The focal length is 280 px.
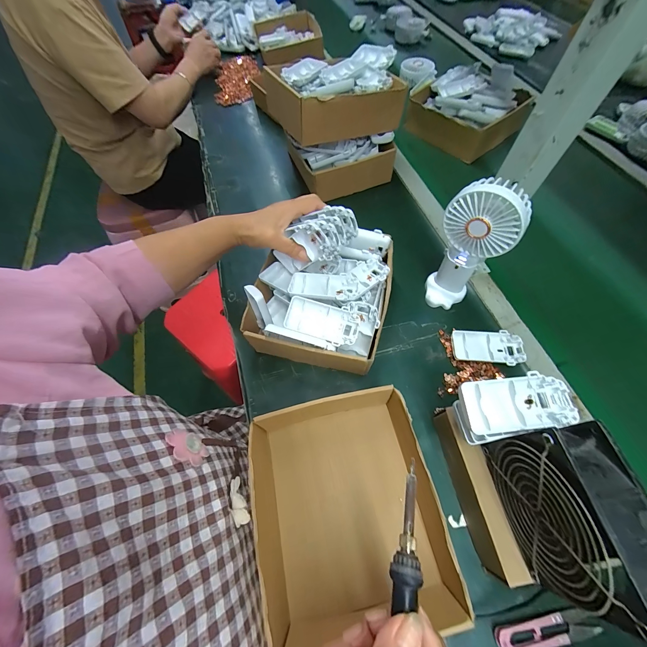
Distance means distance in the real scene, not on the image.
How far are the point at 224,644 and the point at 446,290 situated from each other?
455 mm

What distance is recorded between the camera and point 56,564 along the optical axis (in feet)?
0.48

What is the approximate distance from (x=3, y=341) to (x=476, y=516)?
0.45 meters

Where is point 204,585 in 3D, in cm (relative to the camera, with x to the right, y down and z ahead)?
(-8.5, 18.8, 19.8)

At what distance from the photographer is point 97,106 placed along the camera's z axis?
68.6 centimetres

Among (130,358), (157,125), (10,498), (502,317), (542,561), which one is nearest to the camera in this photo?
(10,498)

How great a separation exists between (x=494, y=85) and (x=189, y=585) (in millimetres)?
940

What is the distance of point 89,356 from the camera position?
0.836 feet

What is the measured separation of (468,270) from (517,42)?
954 millimetres

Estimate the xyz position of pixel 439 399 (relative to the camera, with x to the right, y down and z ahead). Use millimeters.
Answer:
(160, 105, 381)

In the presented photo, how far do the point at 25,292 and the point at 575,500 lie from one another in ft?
1.50

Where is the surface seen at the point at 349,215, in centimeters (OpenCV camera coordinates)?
(3.5, -14.6, 37.3)

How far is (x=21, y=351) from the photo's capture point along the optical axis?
0.20 m

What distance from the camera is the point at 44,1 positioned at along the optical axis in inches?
21.46

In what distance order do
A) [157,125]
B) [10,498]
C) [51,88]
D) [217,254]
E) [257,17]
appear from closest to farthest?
[10,498], [217,254], [51,88], [157,125], [257,17]

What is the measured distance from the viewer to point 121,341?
1.112ft

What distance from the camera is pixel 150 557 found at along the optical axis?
0.18 meters

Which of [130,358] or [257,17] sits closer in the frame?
[130,358]

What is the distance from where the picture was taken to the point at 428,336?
42.8 cm

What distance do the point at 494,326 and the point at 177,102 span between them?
1.02 metres

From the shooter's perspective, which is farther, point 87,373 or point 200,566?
point 87,373

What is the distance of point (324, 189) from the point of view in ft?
1.79

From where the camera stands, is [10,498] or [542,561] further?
[542,561]
